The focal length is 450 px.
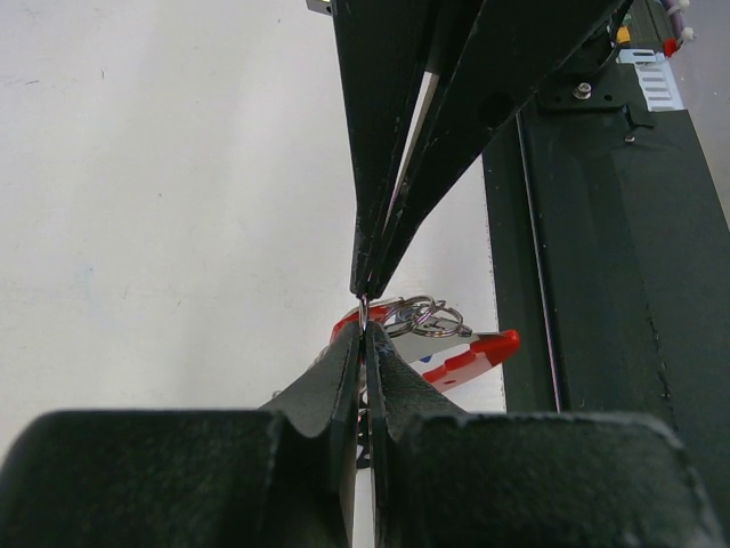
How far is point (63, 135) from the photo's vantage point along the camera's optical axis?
38.8 centimetres

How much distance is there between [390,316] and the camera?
17.1 centimetres

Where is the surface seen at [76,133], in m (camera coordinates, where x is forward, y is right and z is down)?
(0.388, -0.254, -0.130)

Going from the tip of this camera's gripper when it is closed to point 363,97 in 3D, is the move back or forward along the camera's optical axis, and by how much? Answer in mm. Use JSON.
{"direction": "back", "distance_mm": 46}

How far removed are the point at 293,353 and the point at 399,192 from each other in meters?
0.197

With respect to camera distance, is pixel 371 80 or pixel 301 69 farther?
pixel 301 69

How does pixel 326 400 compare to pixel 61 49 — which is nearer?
pixel 326 400

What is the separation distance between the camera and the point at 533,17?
0.270 feet

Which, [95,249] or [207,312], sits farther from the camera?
[95,249]

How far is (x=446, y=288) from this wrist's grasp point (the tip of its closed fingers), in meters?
0.172

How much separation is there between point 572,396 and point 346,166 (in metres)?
0.233

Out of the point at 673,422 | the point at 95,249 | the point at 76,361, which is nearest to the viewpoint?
the point at 673,422

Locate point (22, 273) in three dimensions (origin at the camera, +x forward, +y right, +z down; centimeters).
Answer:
(33.4, -26.1, -0.6)

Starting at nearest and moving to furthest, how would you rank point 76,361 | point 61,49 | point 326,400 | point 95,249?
point 326,400 < point 76,361 < point 95,249 < point 61,49

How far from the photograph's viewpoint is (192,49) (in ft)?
1.382

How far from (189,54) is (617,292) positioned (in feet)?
1.382

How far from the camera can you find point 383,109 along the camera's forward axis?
0.345 ft

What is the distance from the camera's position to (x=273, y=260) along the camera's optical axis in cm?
32.8

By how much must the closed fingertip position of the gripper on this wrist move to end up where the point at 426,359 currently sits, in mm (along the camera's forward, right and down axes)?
(58, 29, 19)

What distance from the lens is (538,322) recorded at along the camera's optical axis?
0.993 ft

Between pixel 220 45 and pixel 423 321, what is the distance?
38.2cm

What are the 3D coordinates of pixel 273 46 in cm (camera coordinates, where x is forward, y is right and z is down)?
(41.7, -8.8, -22.0)

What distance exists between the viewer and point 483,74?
9.4 cm

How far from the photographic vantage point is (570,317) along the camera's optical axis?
298 millimetres

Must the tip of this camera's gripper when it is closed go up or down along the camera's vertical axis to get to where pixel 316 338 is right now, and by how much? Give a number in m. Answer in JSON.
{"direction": "down", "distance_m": 0.021}

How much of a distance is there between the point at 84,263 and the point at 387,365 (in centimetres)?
32.0

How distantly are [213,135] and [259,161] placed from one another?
52 mm
